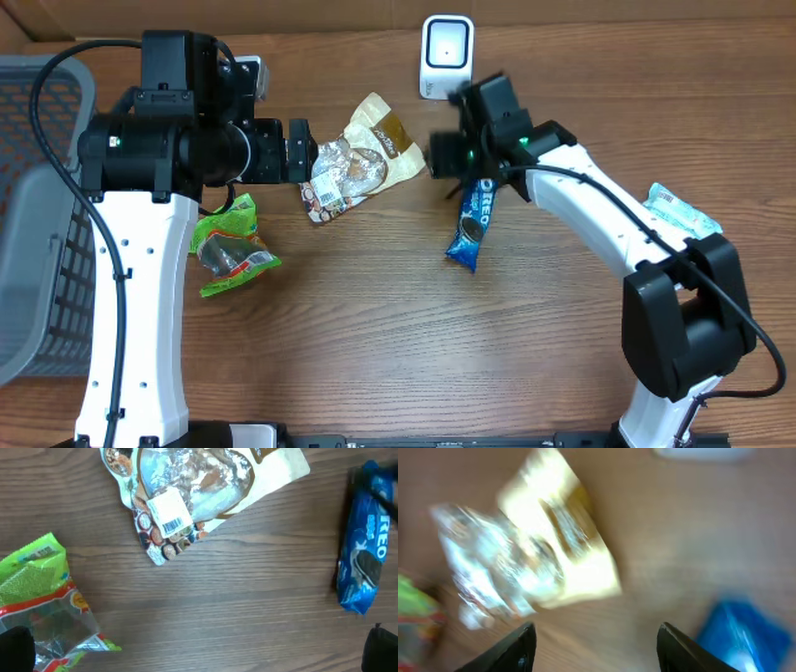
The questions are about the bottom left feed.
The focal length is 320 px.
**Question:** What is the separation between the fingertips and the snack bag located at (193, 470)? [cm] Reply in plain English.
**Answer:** From the fingertips, the distance to the snack bag located at (193, 470) comes to 26.9 centimeters.

